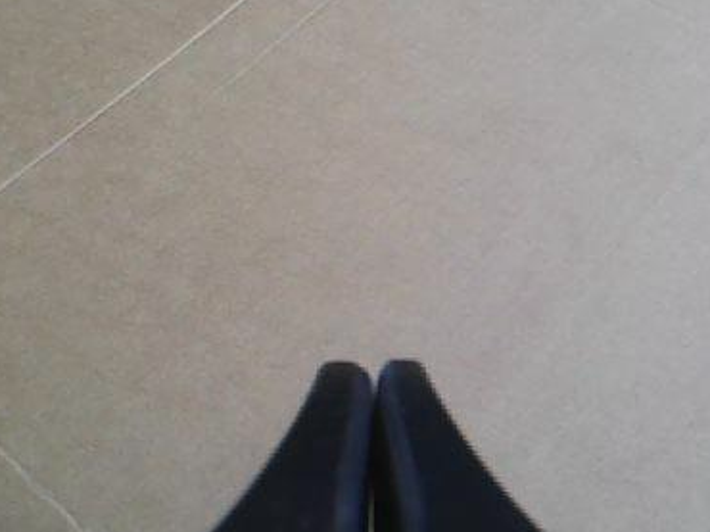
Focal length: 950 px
Can you tell how far the surface at (557, 375) is from the camera?
Answer: roughly 0.282 m
Please compute the straight-line distance between the surface at (70, 10) and the surface at (208, 342).
Answer: roughly 0.169 m
Tell me by how much the surface at (70, 10) is farther from the camera than the surface at (208, 342).
Answer: roughly 0.087 m
I'd like the distance from the camera to the surface at (332, 431).
Answer: roughly 0.100 m
What depth would a depth sensor at the camera report for the surface at (277, 504)?
Answer: roughly 0.087 m
In this picture, how far from the camera is the surface at (152, 410)?
Answer: roughly 0.281 m
For this image, determine the depth of the surface at (682, 438).
Answer: roughly 0.270 m
